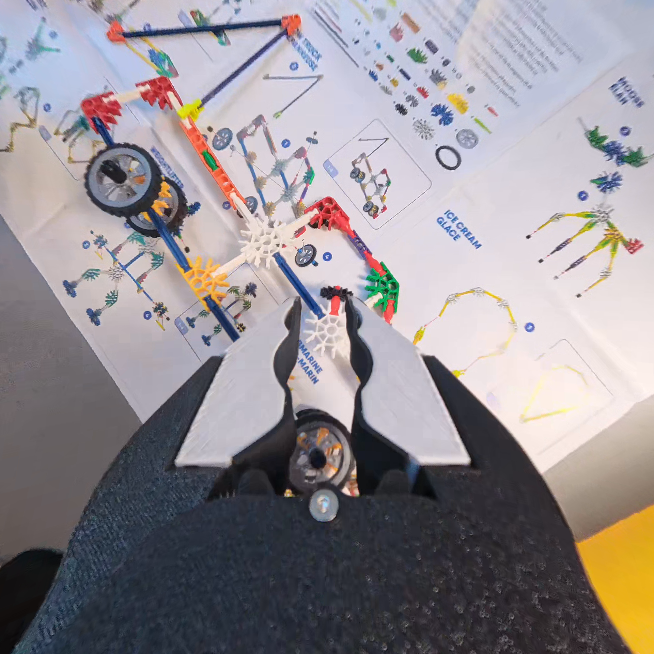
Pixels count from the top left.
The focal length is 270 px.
[request] Which object, point (522,100) or point (296,461), has more distance to the camera?
[reply] point (522,100)
[request] Which is closest to the camera between point (630,277) and point (260,72)?
[reply] That's point (630,277).
[request] Can you tell how far point (114,103) is from the camera?
[reply] Close to 19.4 centimetres.
[request] How far does point (260,72) sit from point (304,279)?
[reply] Around 16.3 centimetres.
[request] depth of point (61,220)
[reply] 22.2 centimetres.
[request] What is the true 3D distance from point (61,220) to point (522,100)?
[reply] About 36.0 centimetres, straight-line.
[request] How far off is point (304,279) from whoever took this picture?
[reply] 20.4 centimetres or so.
